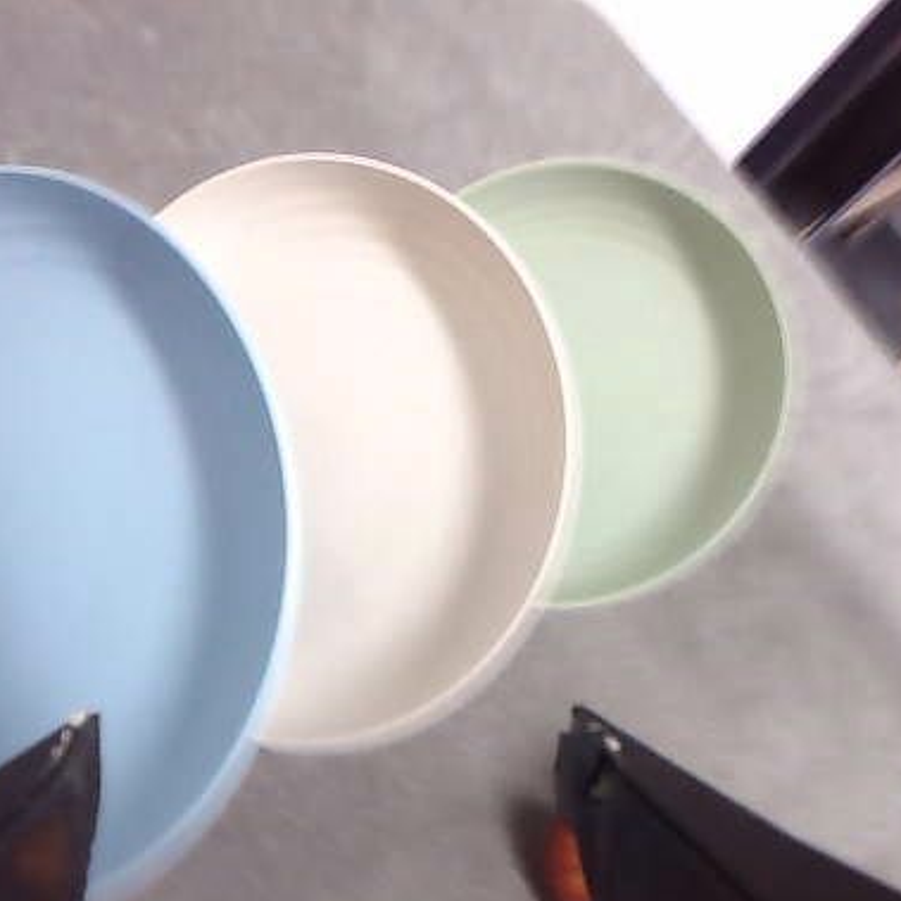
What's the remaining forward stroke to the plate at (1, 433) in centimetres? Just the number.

19.6

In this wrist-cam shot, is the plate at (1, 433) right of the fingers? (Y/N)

N

